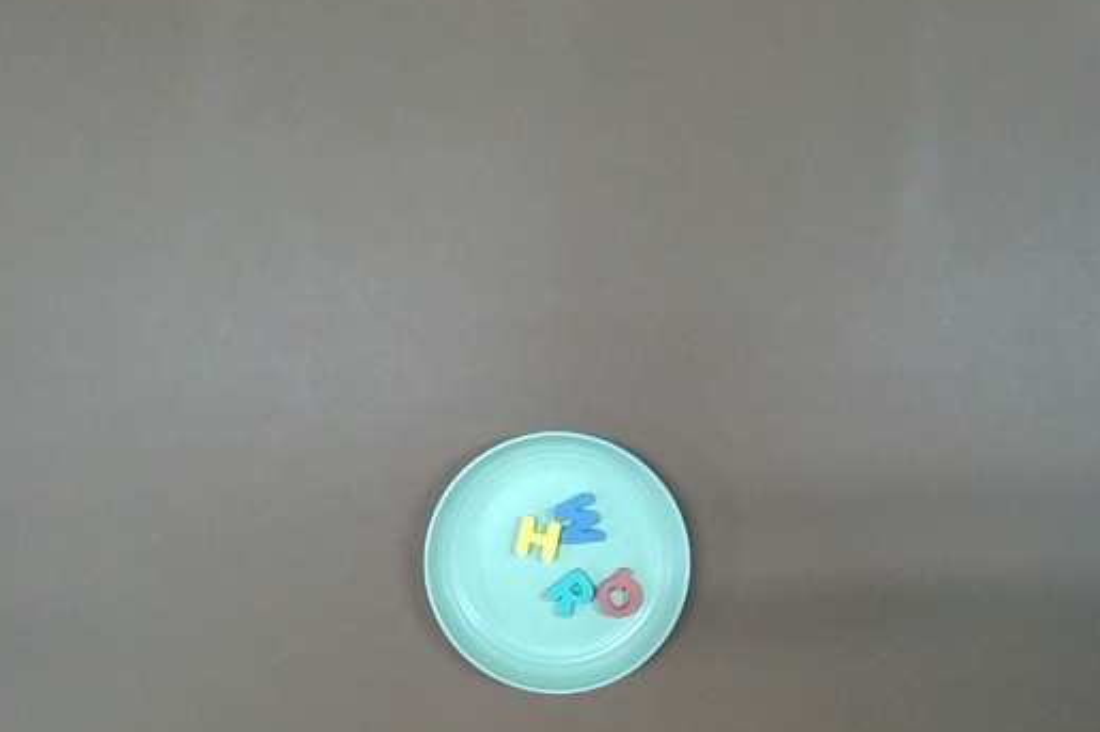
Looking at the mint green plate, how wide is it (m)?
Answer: 0.197
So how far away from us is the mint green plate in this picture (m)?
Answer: 0.639
